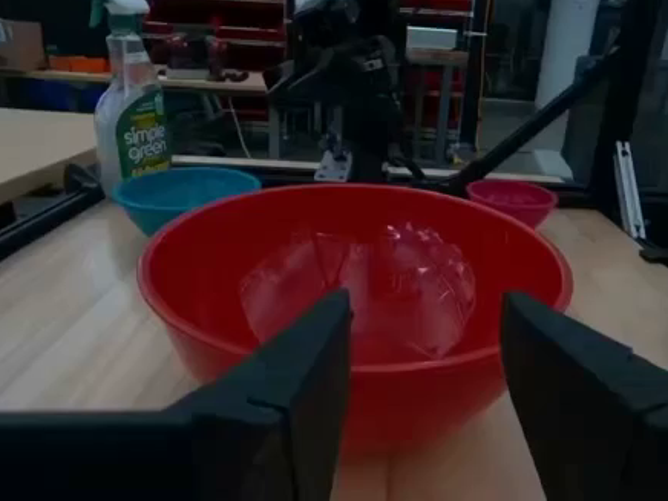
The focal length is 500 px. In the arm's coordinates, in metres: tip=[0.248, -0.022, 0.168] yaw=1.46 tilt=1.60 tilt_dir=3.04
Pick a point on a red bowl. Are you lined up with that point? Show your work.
Red bowl: at (426, 255)
Where the gripper would land if lowered vertically: below the image
Gap right in the image ≈ 0.023 m
Gap up in the image ≈ 0.275 m
Image right, in the arm's axes = (cos(yaw), sin(yaw)) = (cos(1.46), sin(1.46)) = (0.111, 0.994)
Image up, in the arm's axes = (-sin(yaw), cos(yaw)) = (-0.994, 0.111)
Move = gap right · image right + gap up · image up = 0.023 · (0.111, 0.994) + 0.275 · (-0.994, 0.111) = (-0.271, 0.053) m
New position = tip + move = (0.248, -0.022) + (-0.271, 0.053) = (-0.023, 0.031) m
Length of the move = √((-0.271)² + 0.053²) = 0.276 m
Lined up (within 0.02 m)? 0.276 ≥ 0.02, so no
